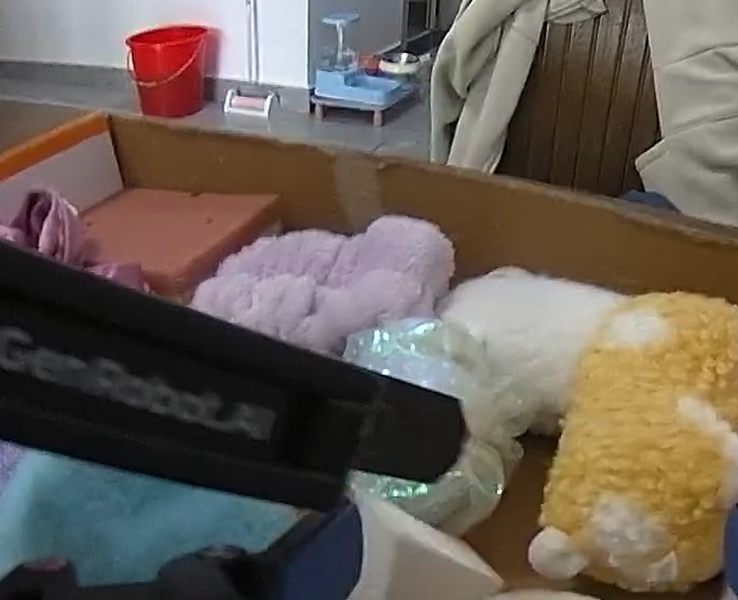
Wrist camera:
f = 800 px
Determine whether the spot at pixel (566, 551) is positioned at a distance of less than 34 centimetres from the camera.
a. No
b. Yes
b
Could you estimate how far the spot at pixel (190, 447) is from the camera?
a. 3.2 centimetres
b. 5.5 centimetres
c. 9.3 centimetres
c
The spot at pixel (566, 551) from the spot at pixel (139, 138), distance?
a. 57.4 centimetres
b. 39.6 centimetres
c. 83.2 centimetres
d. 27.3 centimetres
d
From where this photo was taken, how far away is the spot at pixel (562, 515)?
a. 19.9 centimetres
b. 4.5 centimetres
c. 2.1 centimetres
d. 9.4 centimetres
a
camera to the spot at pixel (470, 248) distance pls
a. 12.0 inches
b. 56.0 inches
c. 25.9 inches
a
